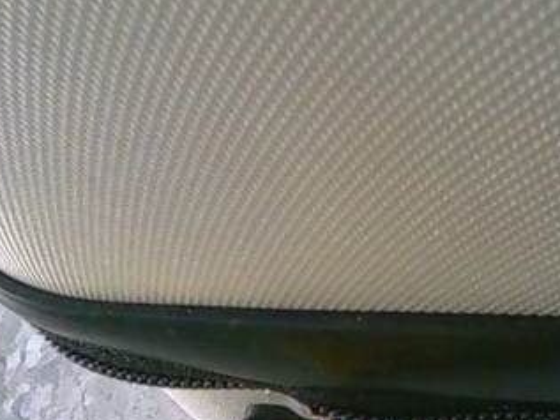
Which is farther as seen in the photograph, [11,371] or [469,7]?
[11,371]

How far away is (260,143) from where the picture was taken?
57 millimetres

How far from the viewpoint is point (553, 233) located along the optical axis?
59mm

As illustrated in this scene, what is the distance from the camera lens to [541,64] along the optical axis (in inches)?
1.90

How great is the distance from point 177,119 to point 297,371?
0.113ft

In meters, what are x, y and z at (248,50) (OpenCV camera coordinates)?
(-0.002, -0.012, 0.052)

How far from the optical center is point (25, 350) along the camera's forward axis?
0.814 ft

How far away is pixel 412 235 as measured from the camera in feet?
0.204

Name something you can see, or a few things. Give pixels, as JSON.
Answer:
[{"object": "black zipper band", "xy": [278, 343]}]

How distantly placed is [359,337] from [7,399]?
0.200 meters

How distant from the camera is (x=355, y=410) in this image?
0.273 ft

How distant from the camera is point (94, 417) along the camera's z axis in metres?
0.223

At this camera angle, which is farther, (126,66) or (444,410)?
(444,410)

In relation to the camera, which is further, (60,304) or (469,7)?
(60,304)

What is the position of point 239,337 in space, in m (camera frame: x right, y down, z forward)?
(-0.004, 0.014, 0.075)

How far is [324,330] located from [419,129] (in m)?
0.027

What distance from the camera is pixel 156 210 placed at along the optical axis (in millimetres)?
65
